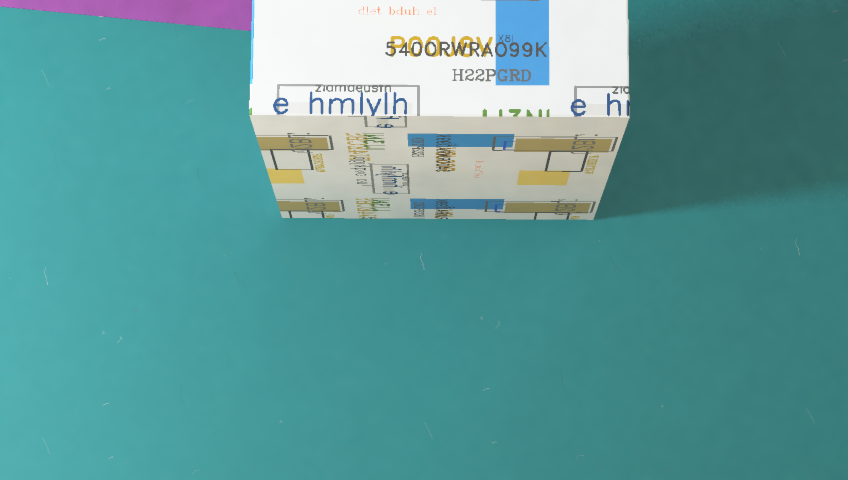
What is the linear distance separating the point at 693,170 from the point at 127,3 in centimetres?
33.5

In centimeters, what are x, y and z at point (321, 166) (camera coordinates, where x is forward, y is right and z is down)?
(104.8, -5.1, -3.7)

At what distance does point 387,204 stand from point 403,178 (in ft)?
0.20

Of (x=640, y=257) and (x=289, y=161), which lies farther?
(x=640, y=257)

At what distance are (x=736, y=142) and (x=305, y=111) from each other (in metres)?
0.32

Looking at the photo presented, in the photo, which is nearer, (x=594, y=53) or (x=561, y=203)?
(x=594, y=53)

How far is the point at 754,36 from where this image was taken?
1.19 m

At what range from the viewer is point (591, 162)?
3.399 feet

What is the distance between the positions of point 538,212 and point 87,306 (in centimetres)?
25.5

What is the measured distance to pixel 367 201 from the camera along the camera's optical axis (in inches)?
44.24

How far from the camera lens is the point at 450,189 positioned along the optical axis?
109.5cm

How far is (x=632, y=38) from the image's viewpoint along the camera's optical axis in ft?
3.89

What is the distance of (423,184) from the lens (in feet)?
3.56

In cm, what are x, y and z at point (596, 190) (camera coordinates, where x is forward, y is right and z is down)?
(109.5, 9.0, -2.6)

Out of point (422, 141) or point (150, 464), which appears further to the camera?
point (150, 464)

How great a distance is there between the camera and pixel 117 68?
3.885 feet

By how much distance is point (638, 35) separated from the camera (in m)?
1.19
